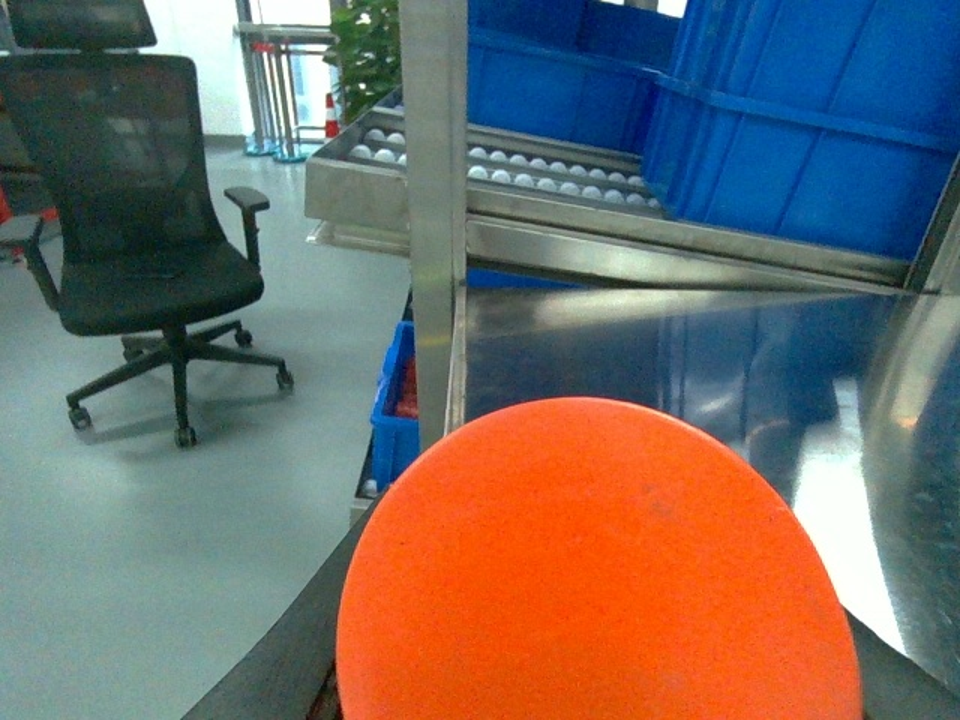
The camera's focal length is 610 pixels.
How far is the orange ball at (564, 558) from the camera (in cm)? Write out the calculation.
Actual span ≈ 5.2 cm
Opposite edges: (354, 558), (819, 558)
Apparent span = 819 − 354 = 465 px
Distance = focal length × actual span / apparent span = 610 × 5.2 / 465 = 6.8 cm
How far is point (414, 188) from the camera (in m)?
0.669
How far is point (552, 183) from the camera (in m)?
0.953
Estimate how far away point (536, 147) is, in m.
1.124
